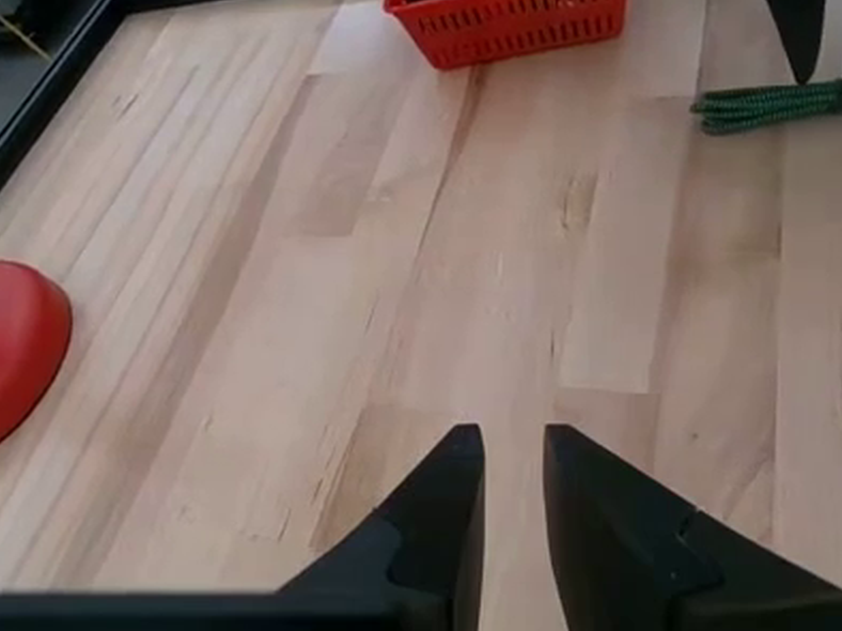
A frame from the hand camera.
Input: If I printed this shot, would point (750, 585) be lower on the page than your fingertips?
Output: yes
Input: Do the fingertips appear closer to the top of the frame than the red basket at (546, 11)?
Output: no
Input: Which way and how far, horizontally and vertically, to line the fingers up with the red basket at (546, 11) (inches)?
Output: right by 1.7 inches, up by 3.9 inches
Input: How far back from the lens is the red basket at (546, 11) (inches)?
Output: 16.5 inches
